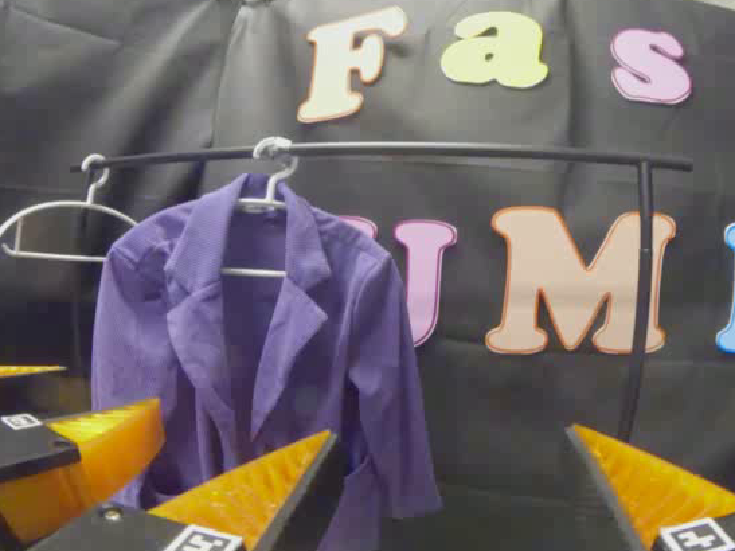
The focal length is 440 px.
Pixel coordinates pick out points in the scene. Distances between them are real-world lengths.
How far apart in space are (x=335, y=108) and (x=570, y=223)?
620 millimetres

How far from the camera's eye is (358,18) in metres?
0.954

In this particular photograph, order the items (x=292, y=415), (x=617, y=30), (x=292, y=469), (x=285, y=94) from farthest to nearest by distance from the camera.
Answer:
(x=285, y=94) → (x=617, y=30) → (x=292, y=415) → (x=292, y=469)

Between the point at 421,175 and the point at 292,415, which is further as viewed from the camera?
the point at 421,175

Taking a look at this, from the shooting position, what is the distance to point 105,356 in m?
0.453

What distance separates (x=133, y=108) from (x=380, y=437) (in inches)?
37.81

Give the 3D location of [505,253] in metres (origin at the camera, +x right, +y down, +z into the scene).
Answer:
(0.262, -0.047, 0.786)

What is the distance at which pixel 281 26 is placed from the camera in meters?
1.061

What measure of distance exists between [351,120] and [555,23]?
1.818 feet

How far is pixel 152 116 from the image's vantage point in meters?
0.900

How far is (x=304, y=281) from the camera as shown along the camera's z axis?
1.755 ft

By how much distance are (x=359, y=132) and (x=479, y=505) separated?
3.239 feet

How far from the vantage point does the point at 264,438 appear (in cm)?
54.3

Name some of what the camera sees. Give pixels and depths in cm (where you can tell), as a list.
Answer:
- purple corduroy jacket (257,355): 57.5 cm
- empty white hanger (49,229)
- black rail (461,149): 49.1 cm

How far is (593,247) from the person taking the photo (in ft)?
2.355

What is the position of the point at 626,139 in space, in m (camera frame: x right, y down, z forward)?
(0.511, -0.314, 0.708)

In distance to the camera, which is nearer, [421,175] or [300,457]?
[300,457]

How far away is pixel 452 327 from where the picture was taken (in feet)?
2.748
